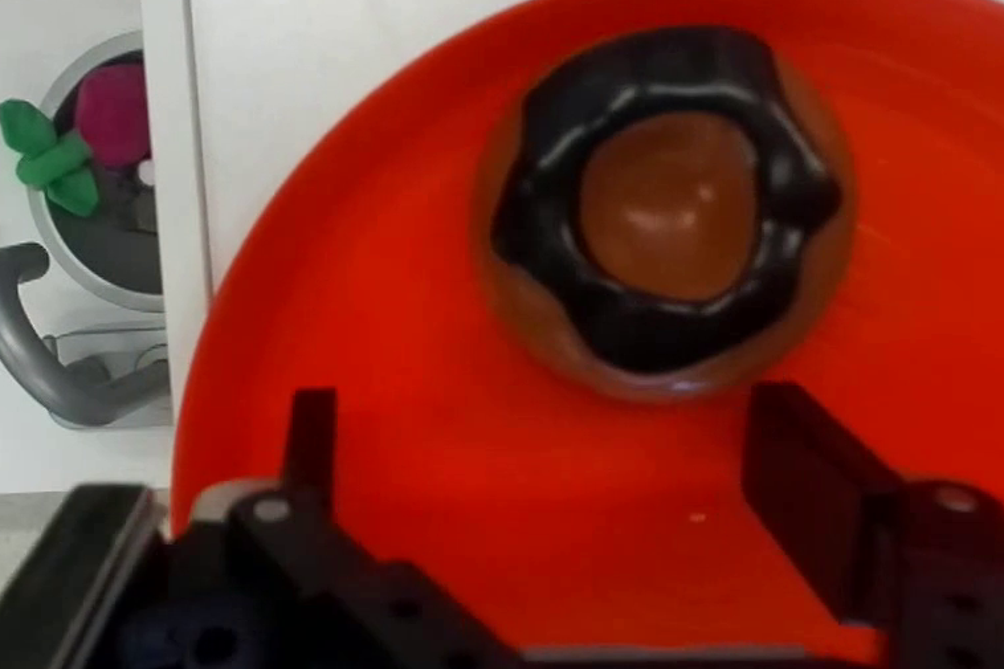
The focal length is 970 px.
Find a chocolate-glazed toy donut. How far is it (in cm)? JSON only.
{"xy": [665, 191], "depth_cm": 14.6}
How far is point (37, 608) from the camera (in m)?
0.10
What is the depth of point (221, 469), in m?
0.17
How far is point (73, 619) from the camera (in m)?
0.10
